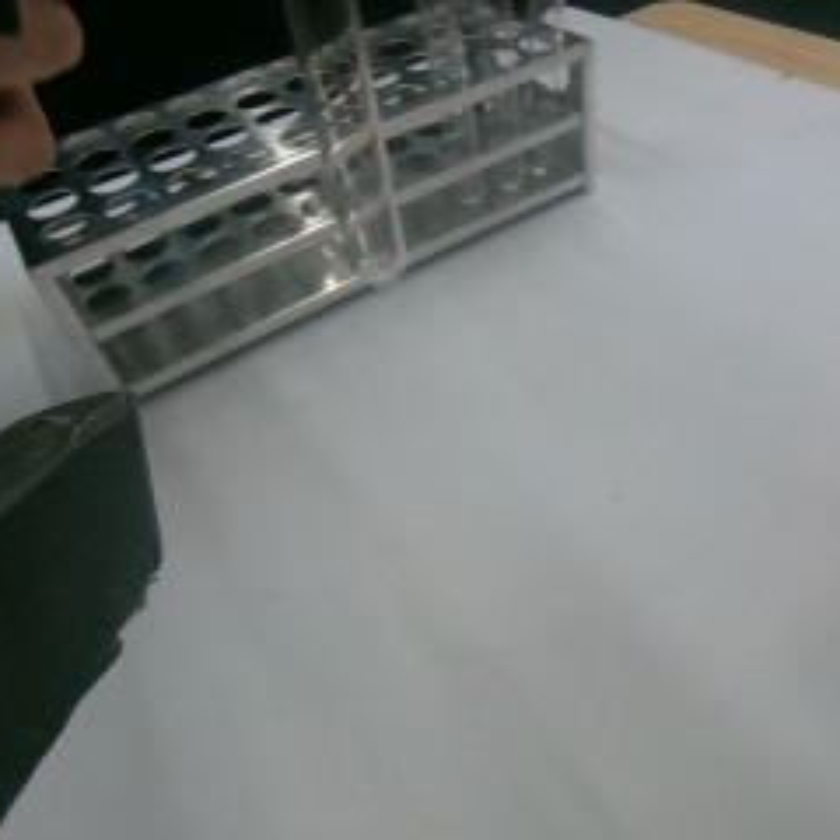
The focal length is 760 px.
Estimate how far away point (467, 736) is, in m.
0.20
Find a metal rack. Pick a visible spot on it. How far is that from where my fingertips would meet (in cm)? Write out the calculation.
Where the fingertips would meet: pixel (535, 463), depth ≈ 11.2 cm
Metal rack: pixel (169, 257), depth ≈ 30.4 cm
Ahead = object depth - fingertip depth = 30.4 - 11.2 = 19.2 cm
Right of the fingertips ≈ -13.1 cm
Down from the fingertips ≈ -7.1 cm
Distance = sqrt(ahead^2 + right^2 + down^2) = sqrt(19.2^2 + (-13.1)^2 + (-7.1)^2) = 24.3 cm
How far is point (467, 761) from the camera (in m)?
0.20
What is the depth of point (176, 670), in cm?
22.3
